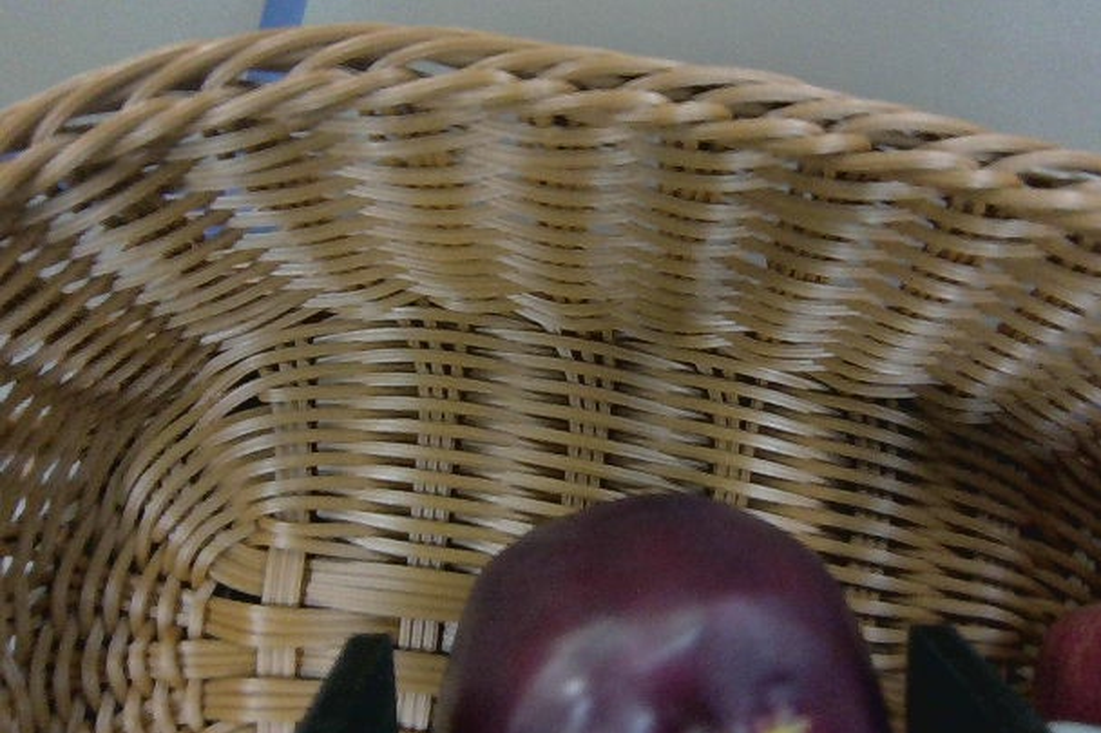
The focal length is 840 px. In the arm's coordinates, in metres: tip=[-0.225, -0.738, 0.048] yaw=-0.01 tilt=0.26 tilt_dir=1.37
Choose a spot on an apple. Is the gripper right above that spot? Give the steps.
Apple: at (1096, 675)
Going straight down, the gripper lands at: (645, 648)
Gap right in the image ≈ 0.081 m
Gap up in the image ≈ -0.005 m
Image right, in the arm's axes = (cos(yaw), sin(yaw)) = (cos(-0.01), sin(-0.01)) = (1.000, -0.010)
Image up, in the arm's axes = (-sin(yaw), cos(yaw)) = (0.010, 1.000)
Move = gap right × image right + gap up × image up = 0.081 × (1.000, -0.010) + (-0.005) × (0.010, 1.000) = (0.081, -0.006) m
Goal = tip + move = (-0.225, -0.738) + (0.081, -0.006) = (-0.144, -0.744) m
Length of the move = √(0.081² + (-0.006)²) = 0.081 m
Lined up (within 0.02 m)? 0.081 ≥ 0.02, so no
